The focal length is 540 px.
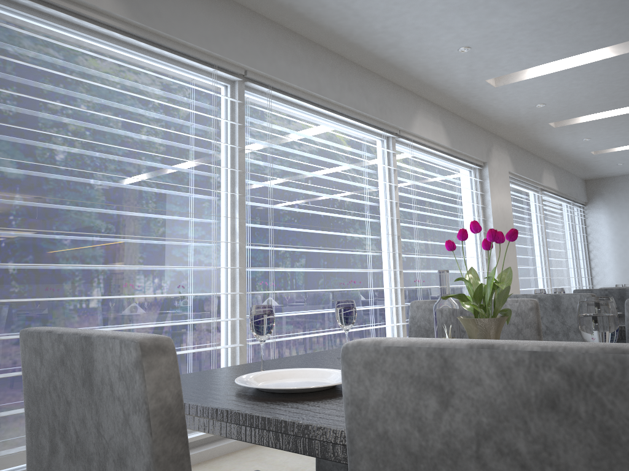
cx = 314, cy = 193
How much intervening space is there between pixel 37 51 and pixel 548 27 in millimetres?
3119

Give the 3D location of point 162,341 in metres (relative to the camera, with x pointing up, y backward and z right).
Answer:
(-0.15, -0.56, -0.16)

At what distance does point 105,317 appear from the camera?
251 cm

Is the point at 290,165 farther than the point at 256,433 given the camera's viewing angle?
Yes

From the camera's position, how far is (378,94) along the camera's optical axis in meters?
4.35

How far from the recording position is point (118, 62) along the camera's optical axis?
2635 millimetres

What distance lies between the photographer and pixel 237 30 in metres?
3.20

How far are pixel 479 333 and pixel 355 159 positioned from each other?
3386mm

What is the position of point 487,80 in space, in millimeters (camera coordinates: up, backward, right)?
(965, -4637, 1476)

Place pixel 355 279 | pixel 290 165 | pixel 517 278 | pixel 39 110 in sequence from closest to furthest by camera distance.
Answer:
pixel 39 110
pixel 290 165
pixel 355 279
pixel 517 278

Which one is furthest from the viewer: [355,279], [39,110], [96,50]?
[355,279]

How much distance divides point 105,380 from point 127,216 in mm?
2183

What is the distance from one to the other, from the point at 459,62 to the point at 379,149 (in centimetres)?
94

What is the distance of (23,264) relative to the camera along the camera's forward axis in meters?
2.18

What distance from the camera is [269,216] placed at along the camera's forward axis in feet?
11.3

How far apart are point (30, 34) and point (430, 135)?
3498mm

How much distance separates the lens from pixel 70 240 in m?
2.43

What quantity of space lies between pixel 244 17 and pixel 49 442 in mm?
2898

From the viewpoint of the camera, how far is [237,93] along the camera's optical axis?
10.7 feet

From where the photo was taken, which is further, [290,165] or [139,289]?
[290,165]

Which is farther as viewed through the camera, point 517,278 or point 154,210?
point 517,278

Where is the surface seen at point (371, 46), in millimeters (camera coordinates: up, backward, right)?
(1045, -3884, 411)

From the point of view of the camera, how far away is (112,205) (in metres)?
2.61
